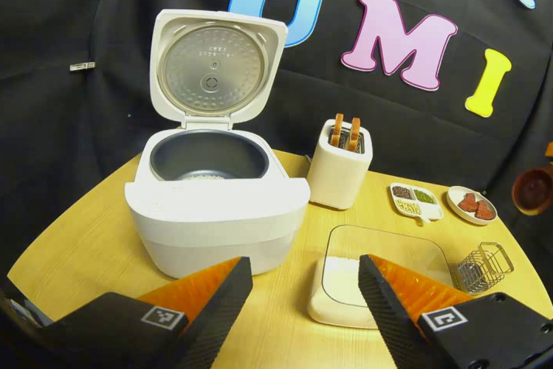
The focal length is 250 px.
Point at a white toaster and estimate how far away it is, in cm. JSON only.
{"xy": [338, 168], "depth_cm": 51.8}
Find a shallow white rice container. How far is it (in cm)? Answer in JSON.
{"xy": [340, 283], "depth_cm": 35.1}
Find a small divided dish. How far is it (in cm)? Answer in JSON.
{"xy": [415, 199], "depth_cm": 64.7}
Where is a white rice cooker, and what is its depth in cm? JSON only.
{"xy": [216, 213], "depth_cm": 23.5}
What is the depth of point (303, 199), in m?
0.285
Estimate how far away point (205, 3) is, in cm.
62.2
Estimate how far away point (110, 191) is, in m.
0.416
